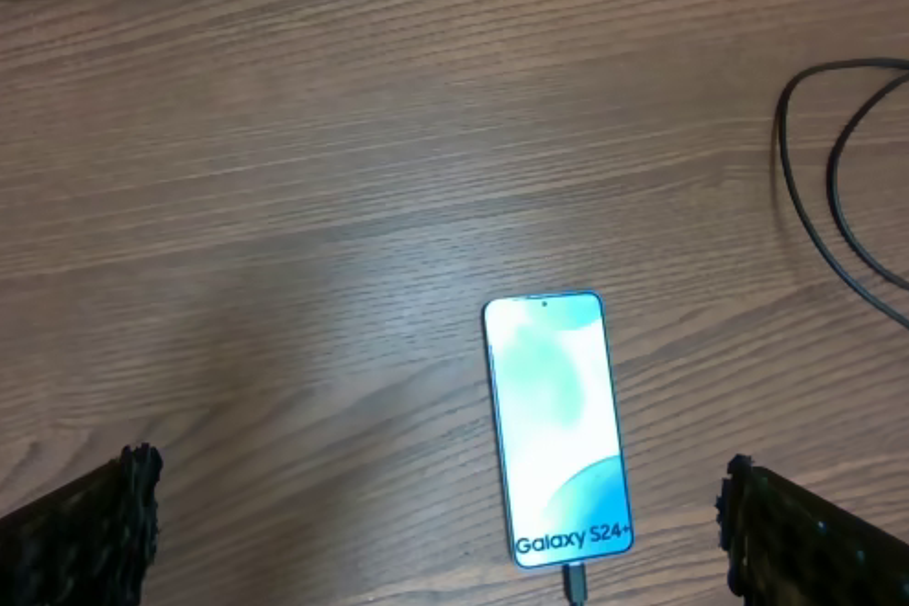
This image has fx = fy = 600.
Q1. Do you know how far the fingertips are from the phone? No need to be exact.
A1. About 28 centimetres.

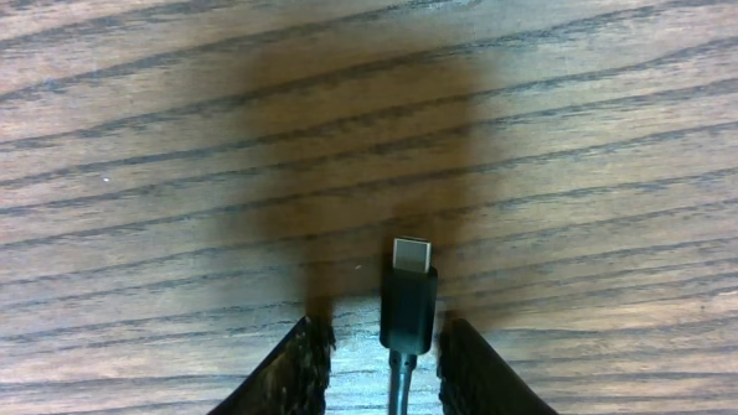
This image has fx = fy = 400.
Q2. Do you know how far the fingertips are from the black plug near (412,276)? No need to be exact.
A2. About 2 centimetres.

